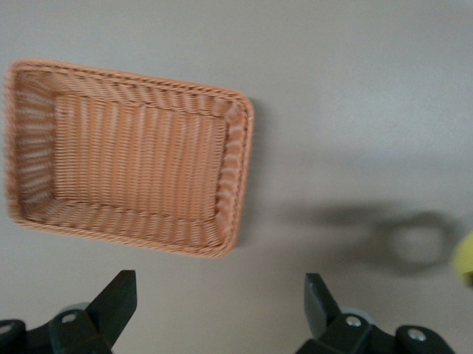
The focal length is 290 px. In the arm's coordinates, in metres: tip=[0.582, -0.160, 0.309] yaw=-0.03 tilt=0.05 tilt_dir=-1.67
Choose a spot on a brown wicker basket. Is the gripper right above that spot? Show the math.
Brown wicker basket: at (122, 158)
Spot straight below the gripper: (232, 200)
Error right in the image ~ -0.179 m
Error up in the image ~ 0.060 m
Image right, in the arm's axes = (cos(yaw), sin(yaw)) = (cos(-0.03), sin(-0.03)) = (1.000, -0.030)
Image up, in the arm's axes = (-sin(yaw), cos(yaw)) = (0.030, 1.000)
Move = error right * image right + error up * image up = -0.179 * (1.000, -0.030) + 0.060 * (0.030, 1.000) = (-0.177, 0.065) m
Goal = tip + move = (0.582, -0.160) + (-0.177, 0.065) = (0.405, -0.095) m
Distance to move = sqrt((-0.177)**2 + 0.065**2) = 0.189 m
Lined up (within 0.02 m)? 0.189 >= 0.02, so no
